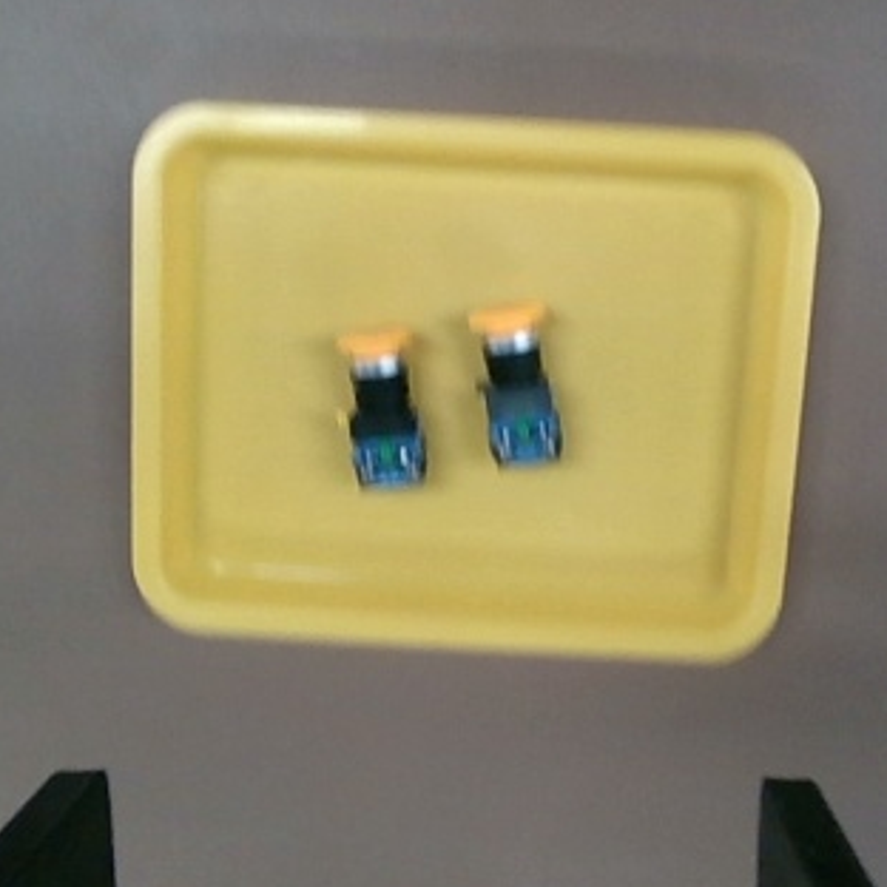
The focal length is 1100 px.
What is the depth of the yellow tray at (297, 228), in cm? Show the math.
Actual size ≈ 33.2 cm
Opposite edges: (135, 365), (799, 401)
Apparent size = √((799 − 135)² + (401 − 365)²) = 665 px
Depth = focal length × actual size / apparent size = 1100 × 33.2 / 665 = 54.9 cm
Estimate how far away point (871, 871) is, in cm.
61.1
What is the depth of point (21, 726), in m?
0.604
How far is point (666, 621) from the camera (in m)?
0.576
